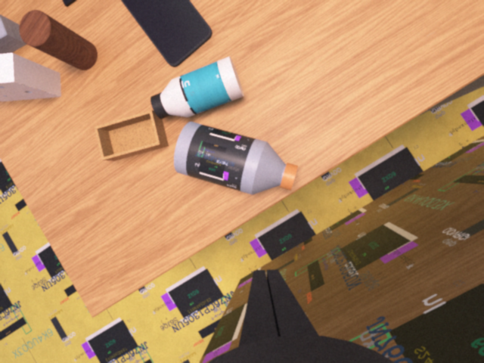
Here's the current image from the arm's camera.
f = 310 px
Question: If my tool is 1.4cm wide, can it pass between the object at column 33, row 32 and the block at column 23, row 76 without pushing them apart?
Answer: yes

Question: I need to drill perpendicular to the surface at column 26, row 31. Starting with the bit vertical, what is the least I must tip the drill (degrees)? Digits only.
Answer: 0

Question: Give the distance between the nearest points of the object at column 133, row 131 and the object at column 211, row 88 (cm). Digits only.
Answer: 0.6

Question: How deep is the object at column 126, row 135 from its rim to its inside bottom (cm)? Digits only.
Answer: 2.5

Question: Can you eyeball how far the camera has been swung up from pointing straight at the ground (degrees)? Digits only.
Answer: 10

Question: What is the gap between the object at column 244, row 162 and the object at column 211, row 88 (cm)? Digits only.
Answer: 1.1

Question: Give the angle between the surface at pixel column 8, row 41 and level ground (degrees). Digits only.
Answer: 90

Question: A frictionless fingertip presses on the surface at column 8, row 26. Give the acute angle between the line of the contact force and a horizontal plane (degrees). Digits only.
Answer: 0

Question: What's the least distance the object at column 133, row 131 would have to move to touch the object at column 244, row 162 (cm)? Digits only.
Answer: 3.5

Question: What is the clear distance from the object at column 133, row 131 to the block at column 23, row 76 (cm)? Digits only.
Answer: 8.5

